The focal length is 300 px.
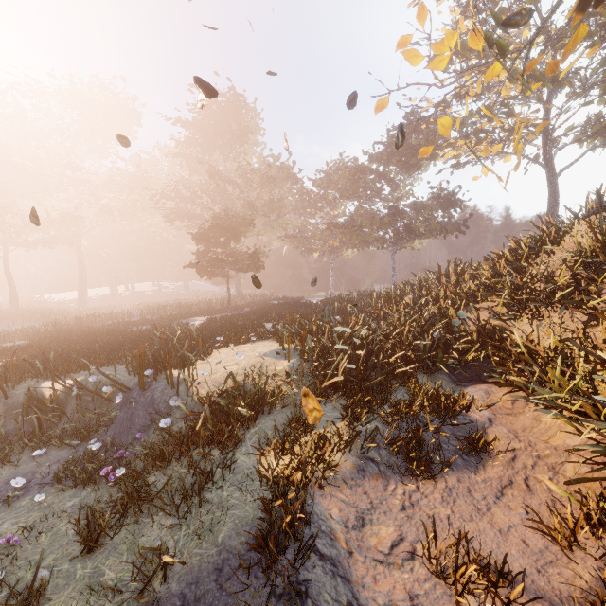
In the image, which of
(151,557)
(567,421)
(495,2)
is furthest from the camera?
(495,2)

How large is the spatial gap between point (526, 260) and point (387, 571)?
10449 millimetres

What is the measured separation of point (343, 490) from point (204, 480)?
2329 millimetres

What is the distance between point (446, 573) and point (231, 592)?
2.60 m

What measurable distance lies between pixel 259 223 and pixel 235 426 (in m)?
47.3

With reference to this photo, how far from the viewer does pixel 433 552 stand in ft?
13.1

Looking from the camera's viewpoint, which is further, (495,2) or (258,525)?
(495,2)

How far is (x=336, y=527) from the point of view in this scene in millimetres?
4125

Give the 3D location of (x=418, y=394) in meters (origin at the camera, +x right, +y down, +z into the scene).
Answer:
(2.88, 2.29, 7.59)

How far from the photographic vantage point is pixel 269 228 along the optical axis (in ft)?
146

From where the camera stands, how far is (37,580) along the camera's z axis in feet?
12.8

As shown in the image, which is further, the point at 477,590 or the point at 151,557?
the point at 151,557

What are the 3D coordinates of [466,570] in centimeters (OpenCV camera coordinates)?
(195, 319, 361)

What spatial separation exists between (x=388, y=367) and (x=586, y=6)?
39.9 ft

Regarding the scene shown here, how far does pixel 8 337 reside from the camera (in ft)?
75.7

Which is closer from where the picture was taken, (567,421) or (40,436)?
(567,421)

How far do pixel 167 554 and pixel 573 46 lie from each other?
56.3 feet

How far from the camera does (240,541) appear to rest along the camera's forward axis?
12.7 ft

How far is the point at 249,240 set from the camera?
222 feet

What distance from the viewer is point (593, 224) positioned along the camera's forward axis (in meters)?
9.91

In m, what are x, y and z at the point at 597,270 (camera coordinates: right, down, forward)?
(7.30, -0.81, 7.52)

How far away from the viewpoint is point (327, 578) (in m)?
3.38

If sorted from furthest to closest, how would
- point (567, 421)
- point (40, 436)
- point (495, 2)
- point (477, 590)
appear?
point (495, 2)
point (40, 436)
point (567, 421)
point (477, 590)
